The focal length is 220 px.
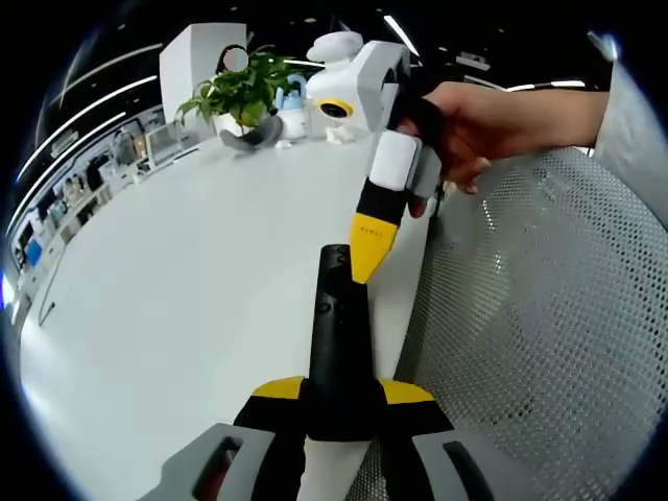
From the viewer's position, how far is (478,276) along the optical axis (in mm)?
157

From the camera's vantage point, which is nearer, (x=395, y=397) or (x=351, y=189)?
(x=395, y=397)

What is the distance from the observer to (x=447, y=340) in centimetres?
14.6

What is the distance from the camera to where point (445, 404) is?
114 mm

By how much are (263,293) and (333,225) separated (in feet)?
0.356

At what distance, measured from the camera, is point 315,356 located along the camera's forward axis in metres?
0.114

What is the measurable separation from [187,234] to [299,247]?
0.566ft

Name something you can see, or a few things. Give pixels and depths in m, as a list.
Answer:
- black remote control [337, 334]: 0.119 m
- potted plant [242, 92]: 0.406 m

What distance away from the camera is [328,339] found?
4.63 inches

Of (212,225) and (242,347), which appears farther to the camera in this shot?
(212,225)

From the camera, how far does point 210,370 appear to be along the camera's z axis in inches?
4.94

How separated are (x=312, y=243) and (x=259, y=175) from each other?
0.778 ft

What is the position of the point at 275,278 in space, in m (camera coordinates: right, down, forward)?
(-0.062, 0.008, 0.187)

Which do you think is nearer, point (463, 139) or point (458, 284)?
point (463, 139)

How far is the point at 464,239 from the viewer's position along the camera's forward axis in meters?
0.188

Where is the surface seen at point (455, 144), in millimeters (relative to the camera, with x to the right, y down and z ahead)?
(81, -92, 129)

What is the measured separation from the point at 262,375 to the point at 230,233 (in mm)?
177

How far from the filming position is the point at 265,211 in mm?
265
